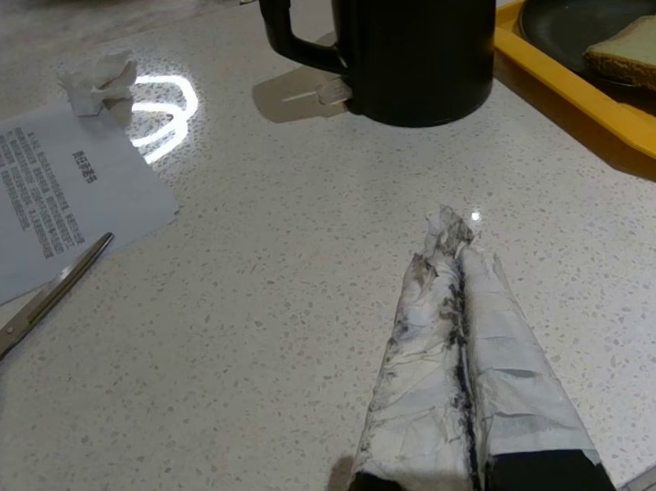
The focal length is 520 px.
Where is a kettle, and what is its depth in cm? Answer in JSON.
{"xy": [413, 55], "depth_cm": 40.1}
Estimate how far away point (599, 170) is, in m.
0.405
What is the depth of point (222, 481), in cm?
28.1
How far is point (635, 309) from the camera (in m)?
0.327
